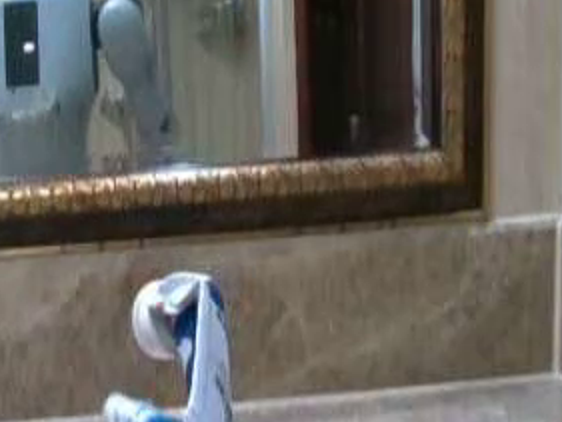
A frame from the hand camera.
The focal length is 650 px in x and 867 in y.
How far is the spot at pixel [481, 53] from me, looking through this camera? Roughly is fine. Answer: approximately 0.67 m
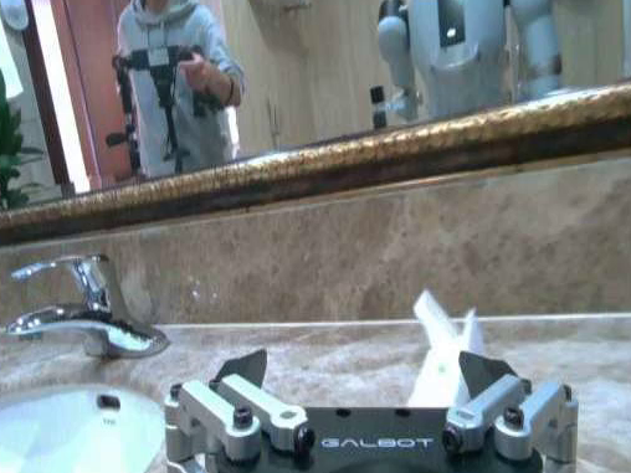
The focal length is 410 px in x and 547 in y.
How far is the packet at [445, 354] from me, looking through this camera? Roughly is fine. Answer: approximately 0.35 m
